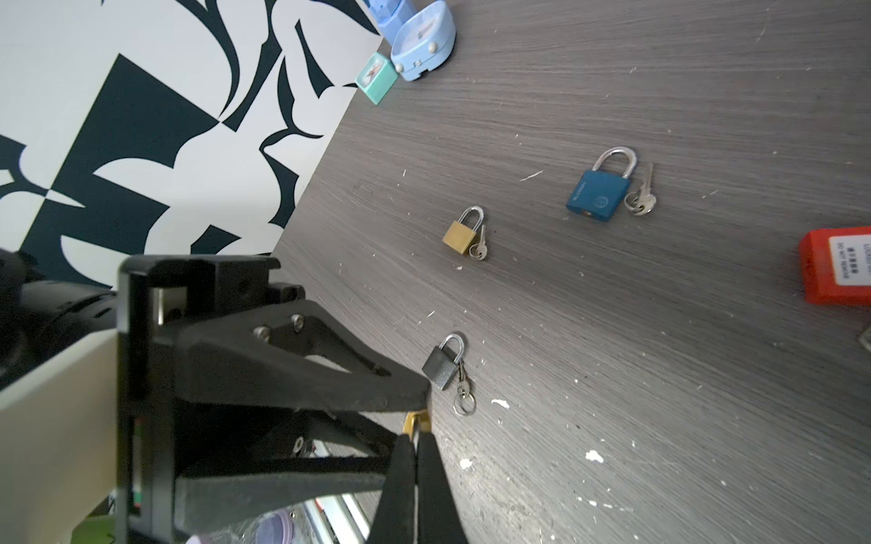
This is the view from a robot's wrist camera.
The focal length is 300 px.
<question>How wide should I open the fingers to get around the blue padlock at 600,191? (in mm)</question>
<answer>~37 millimetres</answer>
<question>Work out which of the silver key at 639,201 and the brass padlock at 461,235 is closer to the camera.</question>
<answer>the silver key</answer>
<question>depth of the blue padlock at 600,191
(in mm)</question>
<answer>~261 millimetres</answer>
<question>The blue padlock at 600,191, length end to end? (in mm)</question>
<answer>~67 millimetres</answer>
